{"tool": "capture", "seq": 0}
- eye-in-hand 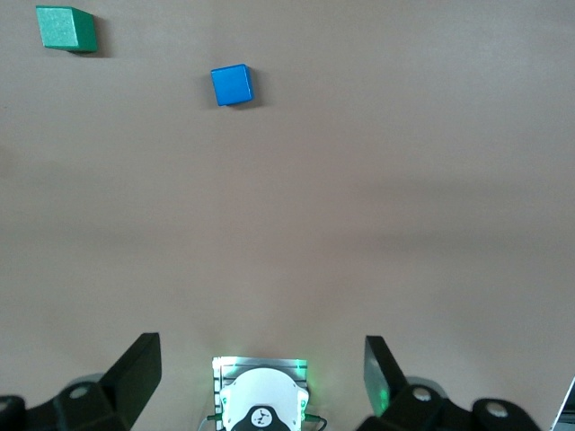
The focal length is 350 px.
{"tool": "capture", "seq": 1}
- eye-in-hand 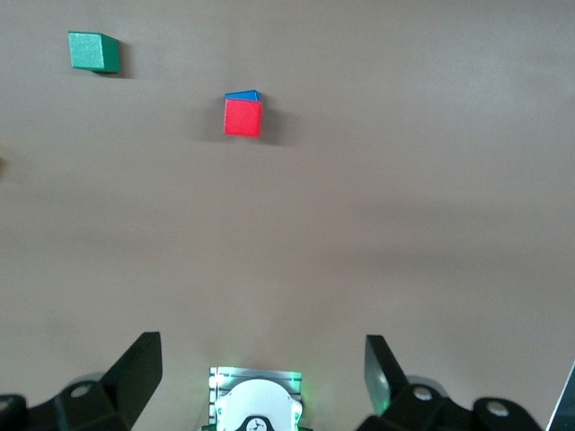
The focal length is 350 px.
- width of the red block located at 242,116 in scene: 5cm
